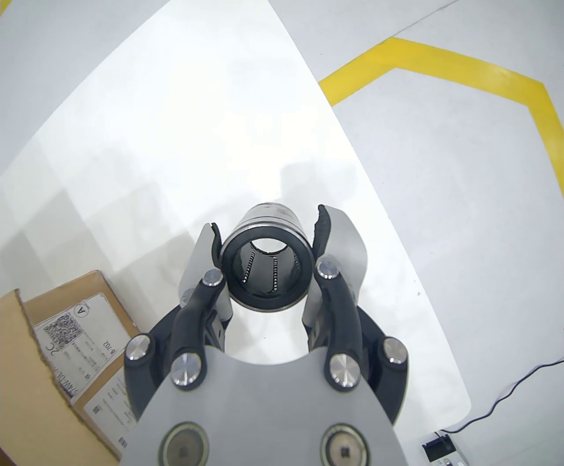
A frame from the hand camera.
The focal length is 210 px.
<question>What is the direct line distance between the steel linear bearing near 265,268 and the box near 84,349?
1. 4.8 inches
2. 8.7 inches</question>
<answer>2.</answer>
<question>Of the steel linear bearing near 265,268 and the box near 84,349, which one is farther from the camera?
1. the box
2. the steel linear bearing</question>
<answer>1.</answer>
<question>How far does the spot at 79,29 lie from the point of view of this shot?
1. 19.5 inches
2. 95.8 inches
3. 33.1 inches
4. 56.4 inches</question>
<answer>3.</answer>
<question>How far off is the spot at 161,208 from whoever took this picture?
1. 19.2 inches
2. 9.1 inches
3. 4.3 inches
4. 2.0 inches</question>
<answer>2.</answer>
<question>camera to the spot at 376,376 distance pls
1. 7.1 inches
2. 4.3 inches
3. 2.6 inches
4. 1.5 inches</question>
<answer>3.</answer>
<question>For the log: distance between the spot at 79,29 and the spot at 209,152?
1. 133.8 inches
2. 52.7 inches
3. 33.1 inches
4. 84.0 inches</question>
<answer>2.</answer>
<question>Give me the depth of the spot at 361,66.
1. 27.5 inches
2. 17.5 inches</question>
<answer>1.</answer>
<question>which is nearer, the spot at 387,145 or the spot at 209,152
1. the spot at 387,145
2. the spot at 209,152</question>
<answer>2.</answer>
